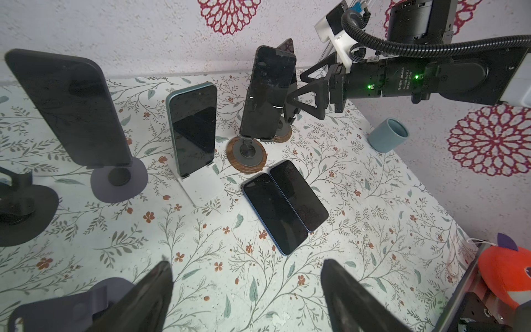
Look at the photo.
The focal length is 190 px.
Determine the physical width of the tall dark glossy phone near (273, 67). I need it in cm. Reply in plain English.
A gripper closing on the tall dark glossy phone near (273, 67) needs an opening of about 7.1 centimeters.

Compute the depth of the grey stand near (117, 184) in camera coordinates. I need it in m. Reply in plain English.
The estimated depth of the grey stand near (117, 184) from the camera is 0.312 meters.

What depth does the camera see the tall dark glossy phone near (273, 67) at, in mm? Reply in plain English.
The range from the camera to the tall dark glossy phone near (273, 67) is 306 millimeters.

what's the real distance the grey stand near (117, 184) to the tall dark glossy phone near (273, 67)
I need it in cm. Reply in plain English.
A straight line from the grey stand near (117, 184) to the tall dark glossy phone near (273, 67) would be 31.9 centimeters long.

